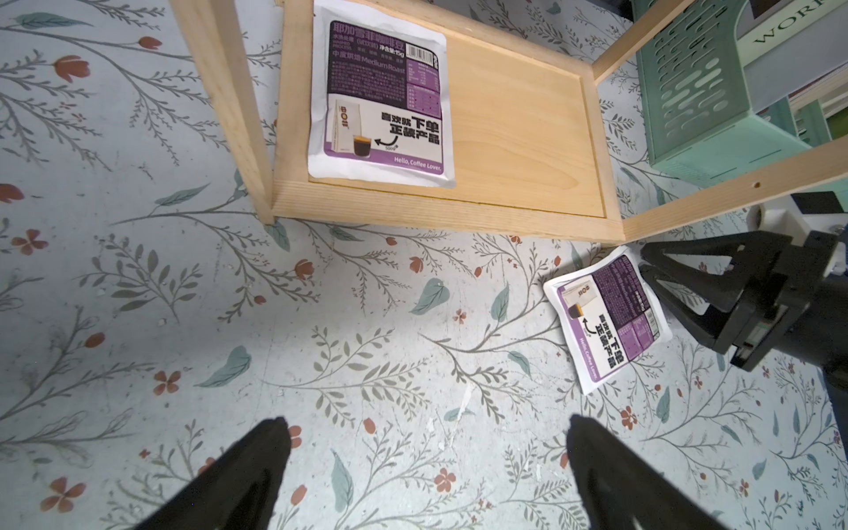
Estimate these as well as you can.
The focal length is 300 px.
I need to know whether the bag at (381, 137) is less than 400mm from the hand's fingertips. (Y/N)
Y
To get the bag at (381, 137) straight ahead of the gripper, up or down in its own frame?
up
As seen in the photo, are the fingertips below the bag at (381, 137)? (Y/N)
Y
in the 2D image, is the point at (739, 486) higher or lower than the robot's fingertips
lower
